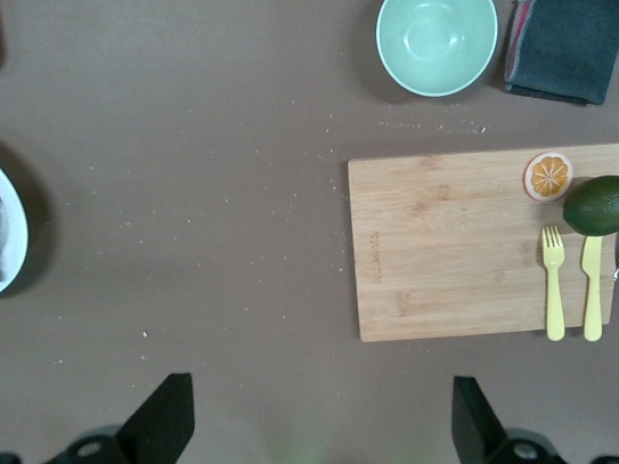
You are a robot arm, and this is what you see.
How far must I translate sideways so my jaws align with the wooden cutting board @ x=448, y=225?
(A) right by 125 millimetres
(B) left by 125 millimetres
A
Robot, how far forward along the gripper's axis is the wooden cutting board from your fingertips?
(A) 371 millimetres
(B) 1403 millimetres
(C) 722 millimetres
(D) 191 millimetres
A
